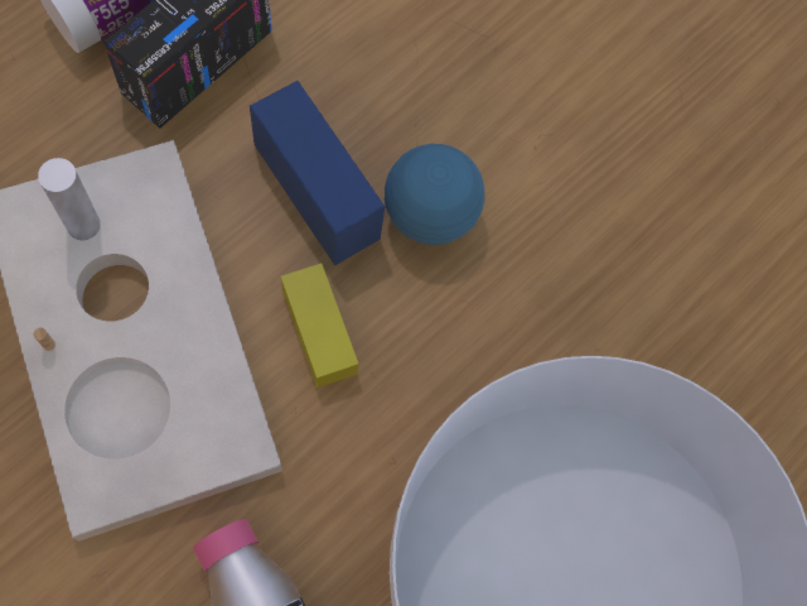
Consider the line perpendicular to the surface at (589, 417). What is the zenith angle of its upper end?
0°
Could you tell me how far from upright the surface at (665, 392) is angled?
2°
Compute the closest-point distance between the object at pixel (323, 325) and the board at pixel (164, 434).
32 millimetres
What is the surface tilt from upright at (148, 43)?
90°
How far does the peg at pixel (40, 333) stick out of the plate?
20 millimetres
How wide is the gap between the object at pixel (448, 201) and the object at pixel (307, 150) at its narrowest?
5 millimetres
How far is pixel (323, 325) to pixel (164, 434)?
102 millimetres
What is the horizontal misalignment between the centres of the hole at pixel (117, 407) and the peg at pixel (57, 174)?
106 millimetres
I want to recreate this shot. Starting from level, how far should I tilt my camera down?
71°
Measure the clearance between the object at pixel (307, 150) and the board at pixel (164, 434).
44 millimetres
